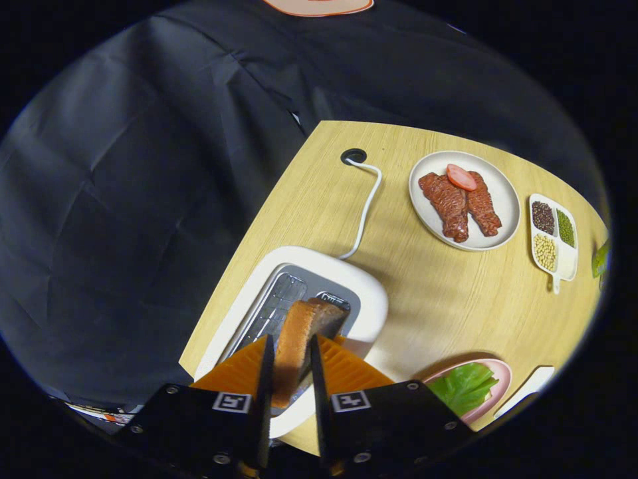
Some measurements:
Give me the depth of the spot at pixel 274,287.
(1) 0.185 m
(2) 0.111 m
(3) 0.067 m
1
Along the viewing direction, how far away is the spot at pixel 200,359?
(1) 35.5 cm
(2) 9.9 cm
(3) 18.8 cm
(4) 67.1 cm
1
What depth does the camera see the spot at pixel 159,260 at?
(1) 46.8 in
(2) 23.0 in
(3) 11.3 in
2
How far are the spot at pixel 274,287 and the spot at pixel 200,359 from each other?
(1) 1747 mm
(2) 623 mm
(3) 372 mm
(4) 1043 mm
3
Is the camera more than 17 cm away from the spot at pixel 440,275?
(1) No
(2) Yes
2
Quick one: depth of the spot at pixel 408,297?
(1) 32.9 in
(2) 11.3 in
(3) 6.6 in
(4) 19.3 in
2
